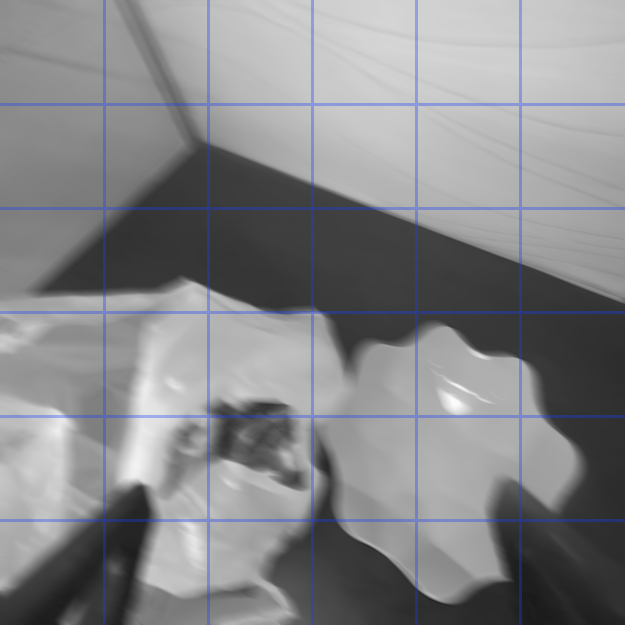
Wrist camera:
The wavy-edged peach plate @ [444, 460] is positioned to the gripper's right.
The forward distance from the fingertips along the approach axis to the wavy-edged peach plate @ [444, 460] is 9.5 inches.
